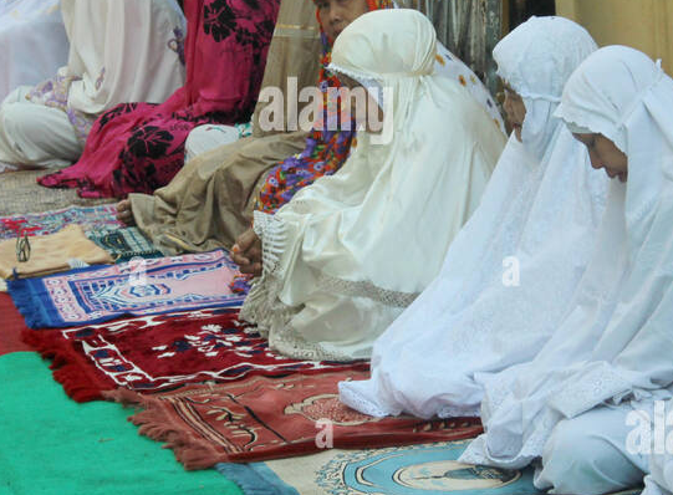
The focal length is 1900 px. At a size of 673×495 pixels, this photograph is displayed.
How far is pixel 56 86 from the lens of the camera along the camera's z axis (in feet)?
24.1

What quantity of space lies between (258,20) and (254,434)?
2392 millimetres

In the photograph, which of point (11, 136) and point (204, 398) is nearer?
point (204, 398)

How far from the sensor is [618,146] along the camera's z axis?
4158 mm

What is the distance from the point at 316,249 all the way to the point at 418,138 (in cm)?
41

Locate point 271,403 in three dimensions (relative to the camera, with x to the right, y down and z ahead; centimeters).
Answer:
(-16, 39, 473)

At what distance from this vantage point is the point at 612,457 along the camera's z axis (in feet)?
13.2

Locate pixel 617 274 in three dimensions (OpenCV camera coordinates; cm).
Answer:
(63, 6, 429)

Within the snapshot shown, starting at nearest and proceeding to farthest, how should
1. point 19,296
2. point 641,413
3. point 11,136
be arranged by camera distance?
point 641,413 < point 19,296 < point 11,136

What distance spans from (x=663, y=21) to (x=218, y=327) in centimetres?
154

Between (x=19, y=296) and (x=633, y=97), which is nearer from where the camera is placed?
(x=633, y=97)

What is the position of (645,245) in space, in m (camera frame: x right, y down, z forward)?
(0.67, 0.00, 4.12)

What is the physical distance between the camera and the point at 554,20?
467 cm

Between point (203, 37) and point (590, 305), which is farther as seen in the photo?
point (203, 37)

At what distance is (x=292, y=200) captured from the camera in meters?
5.39

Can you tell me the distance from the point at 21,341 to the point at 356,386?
1.19 metres

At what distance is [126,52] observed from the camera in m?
6.96

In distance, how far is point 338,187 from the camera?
17.5 ft

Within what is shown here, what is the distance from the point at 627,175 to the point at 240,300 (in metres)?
1.73

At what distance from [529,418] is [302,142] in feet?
6.56

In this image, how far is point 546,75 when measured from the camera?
15.1 ft

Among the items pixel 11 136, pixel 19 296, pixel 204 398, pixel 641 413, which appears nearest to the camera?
pixel 641 413

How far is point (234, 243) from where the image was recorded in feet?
19.1
